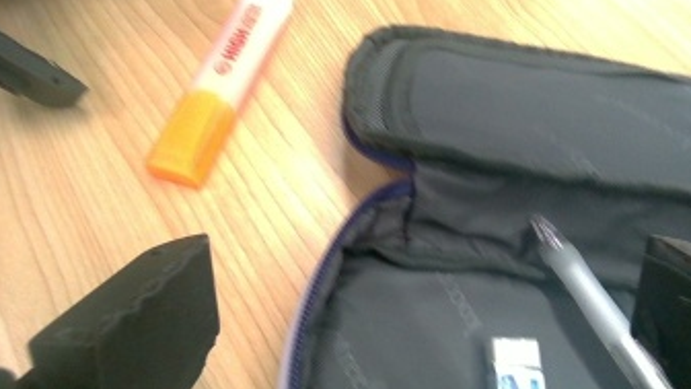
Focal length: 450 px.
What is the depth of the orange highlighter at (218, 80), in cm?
20.2
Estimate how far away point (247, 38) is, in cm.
21.2
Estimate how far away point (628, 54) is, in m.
0.250
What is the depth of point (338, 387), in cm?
15.2
